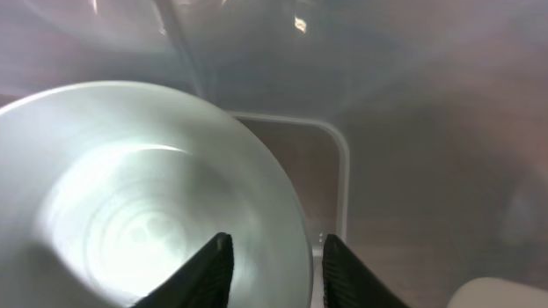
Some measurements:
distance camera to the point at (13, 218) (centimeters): 10.5
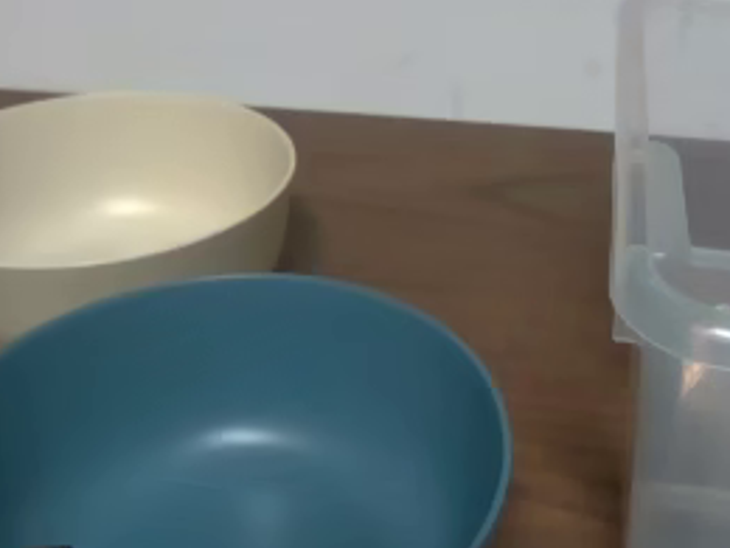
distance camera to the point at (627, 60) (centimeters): 32.8
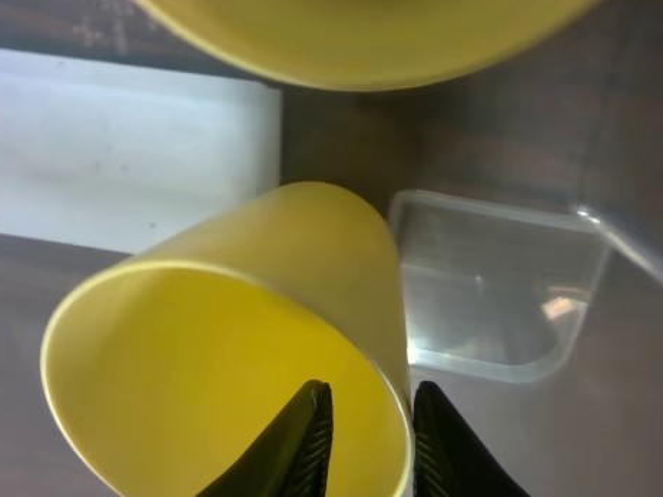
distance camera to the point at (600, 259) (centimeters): 15.9
